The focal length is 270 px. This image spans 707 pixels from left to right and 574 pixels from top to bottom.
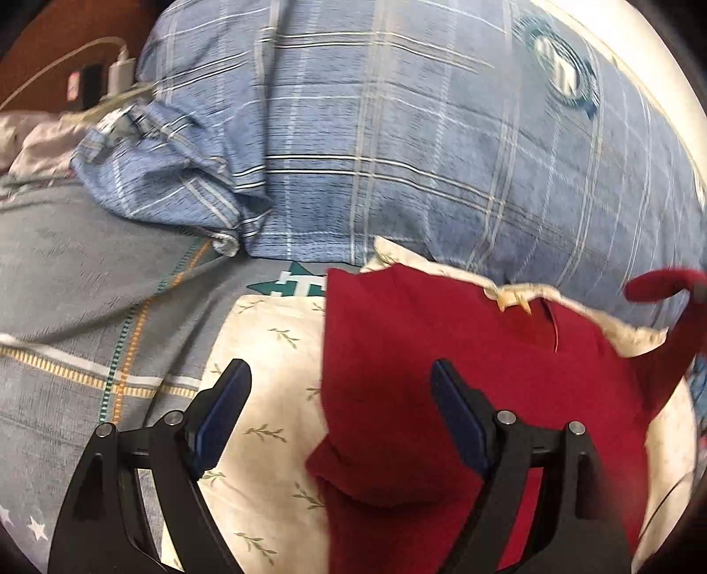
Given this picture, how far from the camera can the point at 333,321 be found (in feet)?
0.57

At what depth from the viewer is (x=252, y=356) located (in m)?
0.19

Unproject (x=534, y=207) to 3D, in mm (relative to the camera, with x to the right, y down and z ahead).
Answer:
(222, -94, 245)

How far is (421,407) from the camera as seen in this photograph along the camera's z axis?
0.485ft

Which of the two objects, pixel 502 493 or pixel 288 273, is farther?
pixel 288 273

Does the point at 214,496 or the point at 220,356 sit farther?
the point at 220,356

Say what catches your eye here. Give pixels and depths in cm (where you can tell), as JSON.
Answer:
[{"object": "grey patterned bedsheet", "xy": [87, 286]}, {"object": "dark red small garment", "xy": [394, 383], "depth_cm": 15.7}, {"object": "large blue plaid pillow", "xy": [398, 155], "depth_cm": 23.9}, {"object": "cream leaf-print cloth", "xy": [265, 397], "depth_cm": 16.7}, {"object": "plug", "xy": [115, 70]}]

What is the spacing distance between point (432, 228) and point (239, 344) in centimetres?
21.7

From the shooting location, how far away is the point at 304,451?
5.57 inches

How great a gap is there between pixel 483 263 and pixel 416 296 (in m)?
0.13

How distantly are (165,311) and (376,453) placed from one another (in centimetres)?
18.3

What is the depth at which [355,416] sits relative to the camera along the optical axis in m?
0.14

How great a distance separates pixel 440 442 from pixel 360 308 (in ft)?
0.32

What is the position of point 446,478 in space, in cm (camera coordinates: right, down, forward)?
(5.9, 10.6, 11.6)

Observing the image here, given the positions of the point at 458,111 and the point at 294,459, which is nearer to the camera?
the point at 294,459

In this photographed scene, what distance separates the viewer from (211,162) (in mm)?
216

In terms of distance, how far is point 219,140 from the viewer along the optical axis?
225 mm

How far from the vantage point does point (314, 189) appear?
0.26 metres
